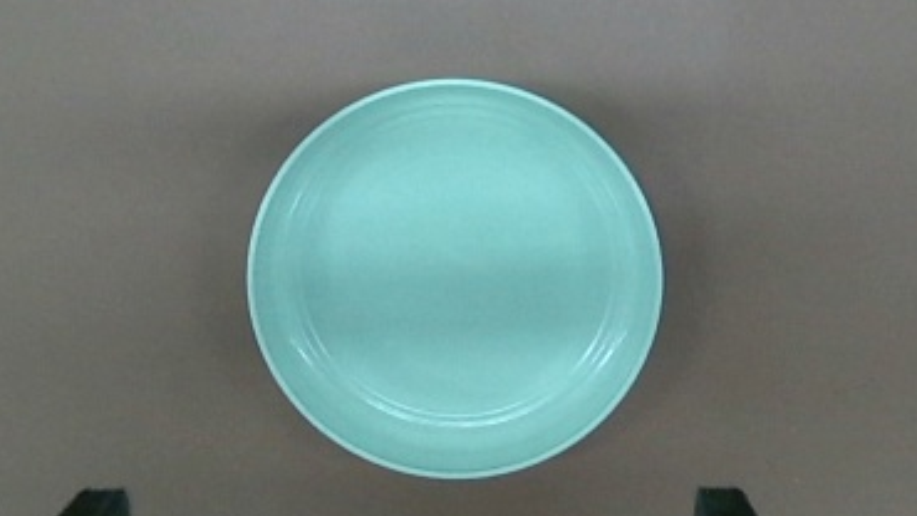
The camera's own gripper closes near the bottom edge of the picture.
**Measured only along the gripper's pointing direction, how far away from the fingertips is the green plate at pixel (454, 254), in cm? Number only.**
31.3

